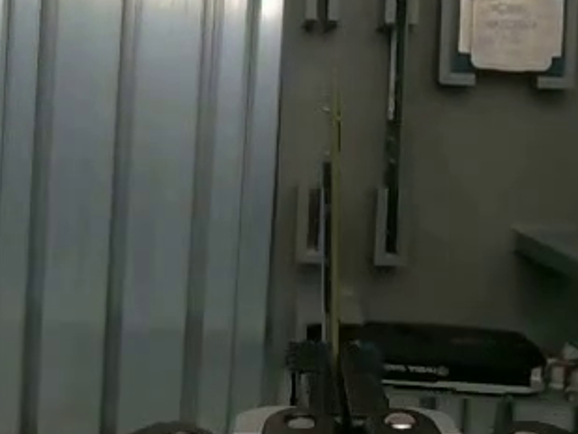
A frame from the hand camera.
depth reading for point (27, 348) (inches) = 14.7
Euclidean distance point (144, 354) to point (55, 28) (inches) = 6.5
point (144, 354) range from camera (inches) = 14.7
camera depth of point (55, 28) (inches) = 13.9
